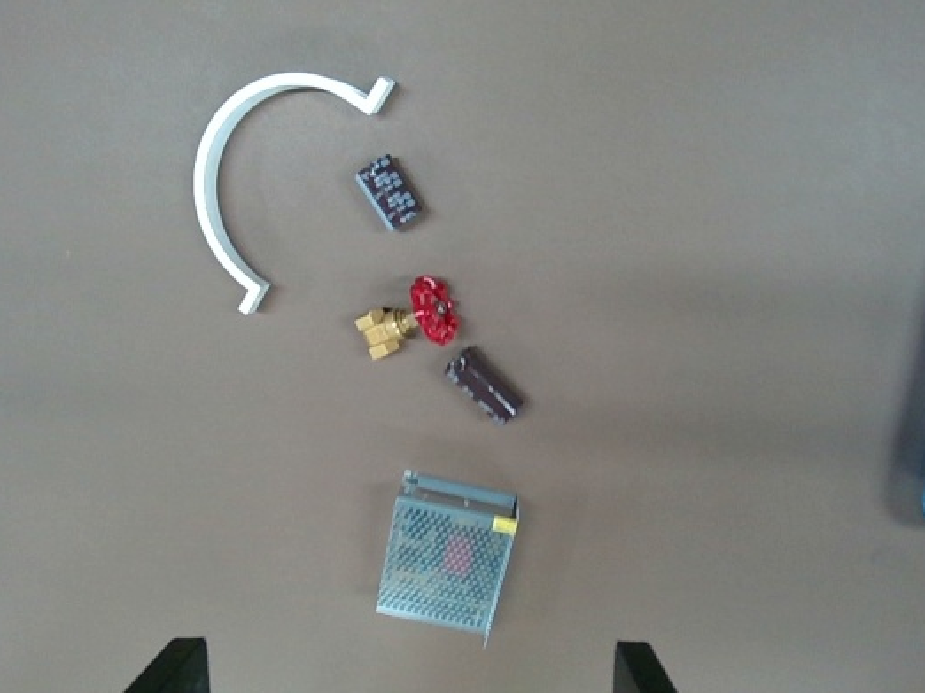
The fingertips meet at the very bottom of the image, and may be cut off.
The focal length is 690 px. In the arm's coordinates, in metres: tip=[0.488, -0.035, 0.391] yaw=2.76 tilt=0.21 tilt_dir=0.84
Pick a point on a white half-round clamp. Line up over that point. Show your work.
White half-round clamp: at (206, 176)
Where the gripper would land: (475, 358)
Offset right in the image ≈ -0.194 m
Offset up in the image ≈ 0.138 m
Image right, in the arm's axes = (cos(yaw), sin(yaw)) = (cos(2.76), sin(2.76)) = (-0.928, 0.372)
Image up, in the arm's axes = (-sin(yaw), cos(yaw)) = (-0.372, -0.928)
Move = offset right × image right + offset up × image up = -0.194 × (-0.928, 0.372) + 0.138 × (-0.372, -0.928) = (0.129, -0.200) m
Target = tip + move = (0.488, -0.035) + (0.129, -0.200) = (0.617, -0.235) m
Length of the move = √(0.129² + (-0.200)²) = 0.238 m
Lined up before the move (within 0.02 m)? 0.238 ≥ 0.02, so no
